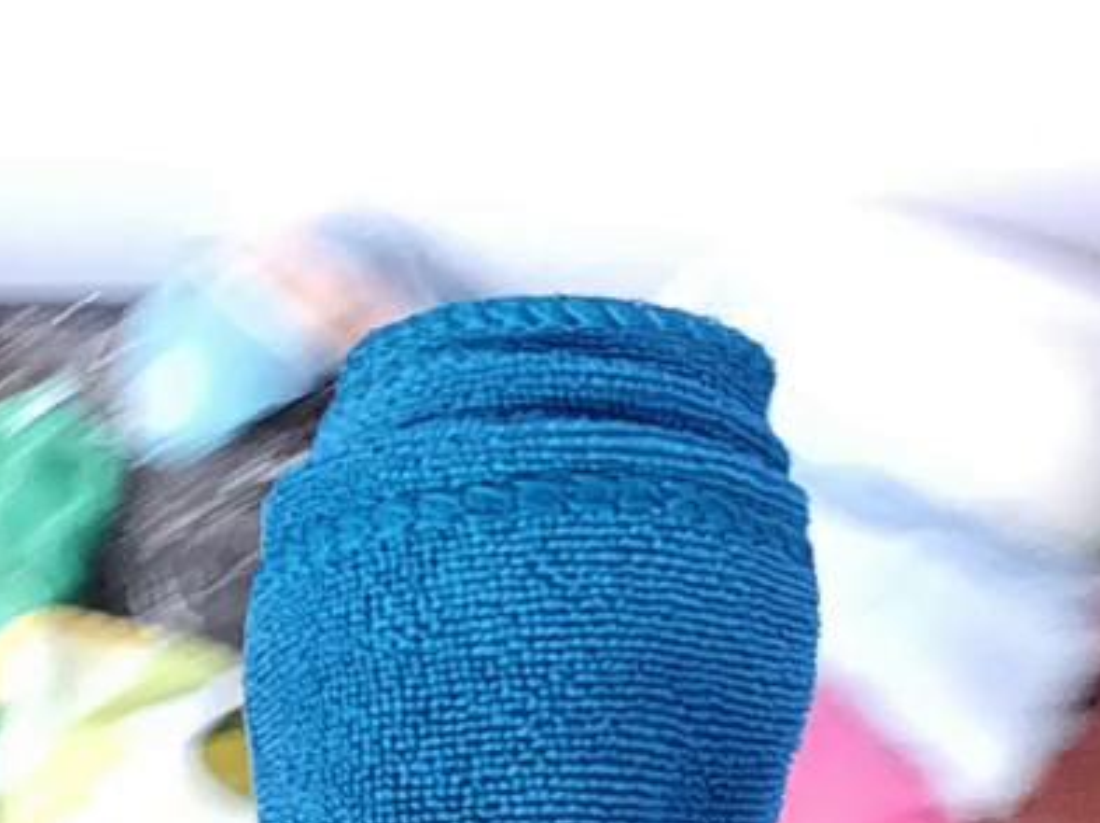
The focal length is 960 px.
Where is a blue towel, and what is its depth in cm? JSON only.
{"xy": [533, 639], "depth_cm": 7.9}
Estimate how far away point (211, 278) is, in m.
0.485
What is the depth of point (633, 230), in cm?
42.0
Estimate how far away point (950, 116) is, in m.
0.285
